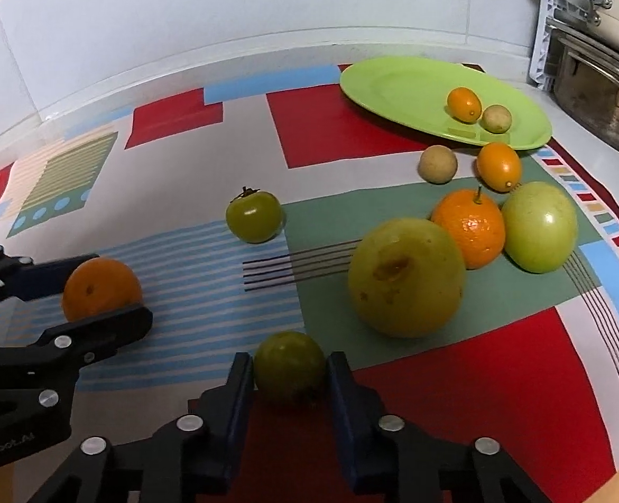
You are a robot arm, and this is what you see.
Of the surface at (340, 502) and the surface at (530, 217), the lower depth value goes to the surface at (340, 502).
In this photo, of the surface at (40, 80) and the surface at (445, 389), the more distant one is the surface at (40, 80).
Of the surface at (533, 412) and the surface at (337, 59), the more remote from the camera is the surface at (337, 59).
Judging by eye, the surface at (315, 55) is 337 mm from the camera.
The segment joining the surface at (40, 80) and the surface at (445, 389) has a length of 506 mm.
The surface at (533, 412) and the surface at (337, 59) are 390 mm apart.
